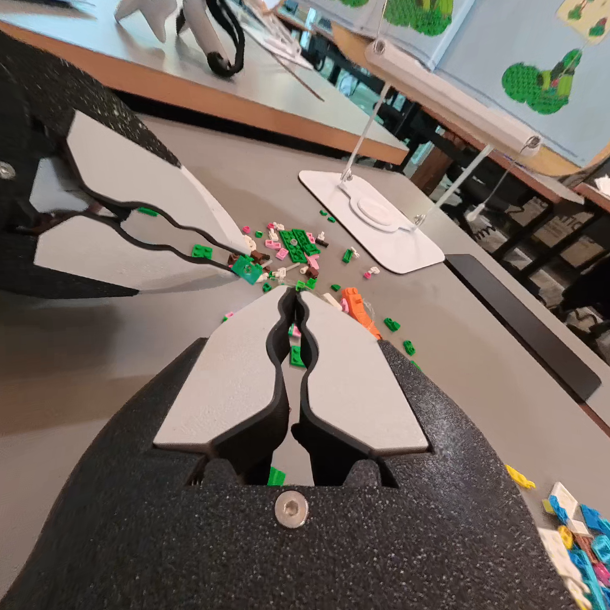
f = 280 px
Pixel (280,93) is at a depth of 0.518 meters.
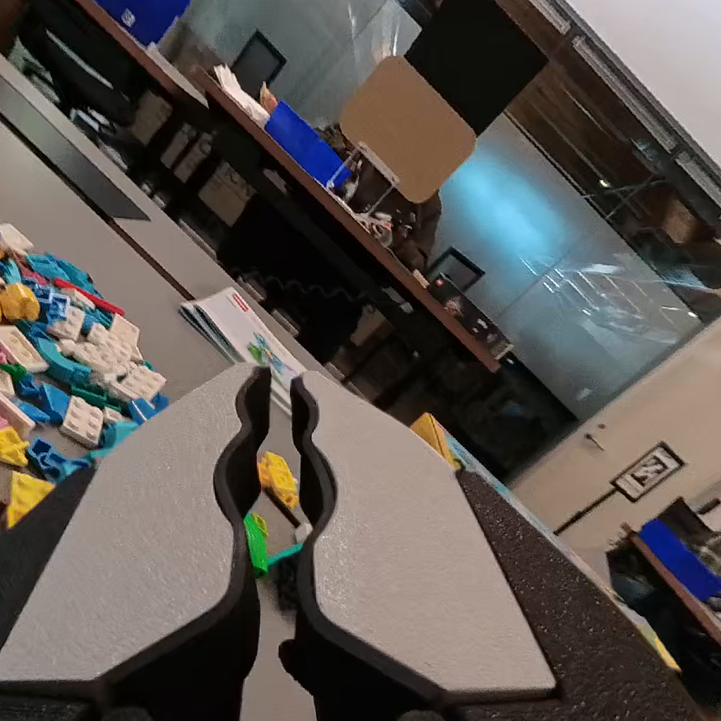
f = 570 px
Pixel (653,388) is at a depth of 4.064 meters.
